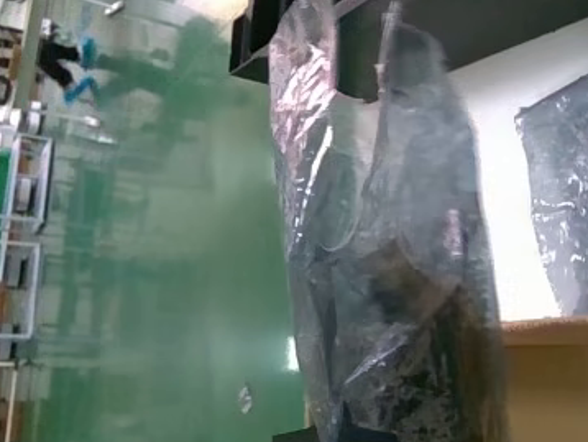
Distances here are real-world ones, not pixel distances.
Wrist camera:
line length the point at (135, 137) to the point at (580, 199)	4.07 meters.
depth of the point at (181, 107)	3.58 meters.
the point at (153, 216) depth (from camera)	3.73 meters.
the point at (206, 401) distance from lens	2.82 meters.
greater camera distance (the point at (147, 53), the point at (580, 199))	The point at (147, 53).
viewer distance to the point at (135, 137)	4.28 meters.
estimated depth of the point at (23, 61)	4.19 meters.
